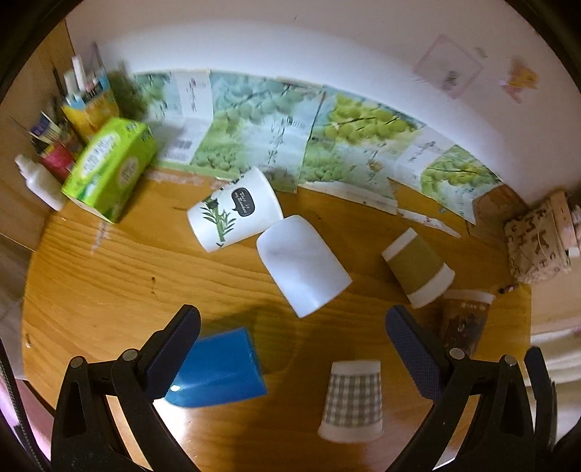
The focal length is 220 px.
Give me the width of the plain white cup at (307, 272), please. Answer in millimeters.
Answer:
61 millimeters
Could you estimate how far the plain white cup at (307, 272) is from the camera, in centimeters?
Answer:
It's 20.0 centimeters away.
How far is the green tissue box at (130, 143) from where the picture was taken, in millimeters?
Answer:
The depth is 199 millimeters.
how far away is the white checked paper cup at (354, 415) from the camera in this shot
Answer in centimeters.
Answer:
Depth: 15.5 centimeters.
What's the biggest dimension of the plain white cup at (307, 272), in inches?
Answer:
I'd guess 3.5 inches.
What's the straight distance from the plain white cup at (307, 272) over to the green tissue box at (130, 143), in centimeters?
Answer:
Approximately 25.8 centimeters.
